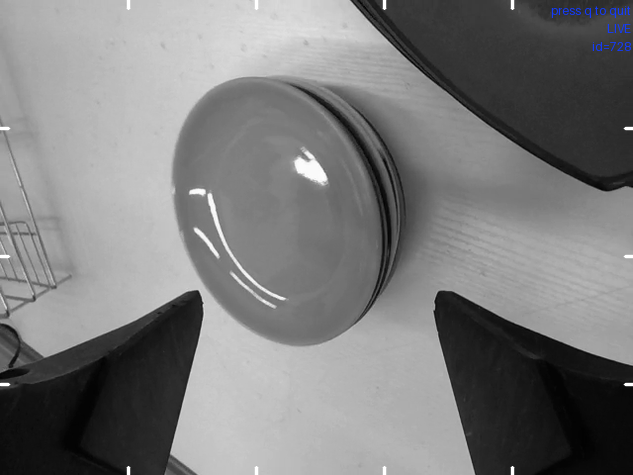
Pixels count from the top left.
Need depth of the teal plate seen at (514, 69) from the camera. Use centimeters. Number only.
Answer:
16.0
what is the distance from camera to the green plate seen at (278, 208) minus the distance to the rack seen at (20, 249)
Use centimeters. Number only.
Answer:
-28.0
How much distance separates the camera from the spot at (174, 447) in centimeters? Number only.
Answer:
44.8
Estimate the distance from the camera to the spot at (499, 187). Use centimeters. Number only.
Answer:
20.0
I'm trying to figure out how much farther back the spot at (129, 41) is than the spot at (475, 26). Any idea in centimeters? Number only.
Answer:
13.6
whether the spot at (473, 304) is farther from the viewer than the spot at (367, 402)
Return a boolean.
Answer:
false
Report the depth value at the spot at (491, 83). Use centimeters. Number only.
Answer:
16.4
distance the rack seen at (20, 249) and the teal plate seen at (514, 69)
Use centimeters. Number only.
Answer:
58.4
